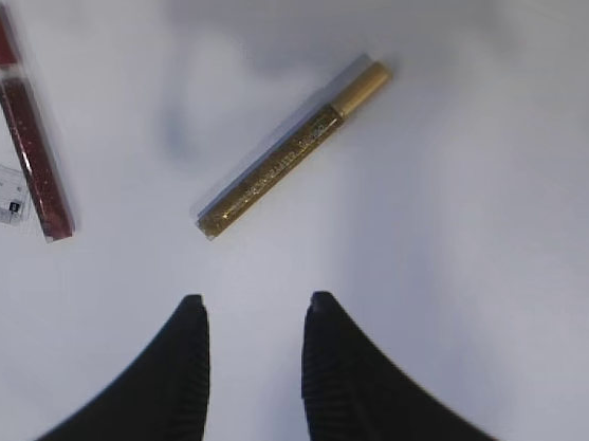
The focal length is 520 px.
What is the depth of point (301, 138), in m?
0.275
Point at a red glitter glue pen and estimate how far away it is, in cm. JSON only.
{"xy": [22, 117], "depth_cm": 28.3}
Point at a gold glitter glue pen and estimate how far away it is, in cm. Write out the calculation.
Pixel: (293, 149)
Opposite edges: (202, 231), (385, 67)
Apparent size = √((385 − 202)² + (231 − 67)²) = 246 px
Actual size ≈ 13.1 cm
Depth = focal length × actual size ÷ apparent size = 520 × 13.1 ÷ 246 = 27.7 cm
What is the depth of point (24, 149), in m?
0.284
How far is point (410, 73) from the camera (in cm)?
27.4
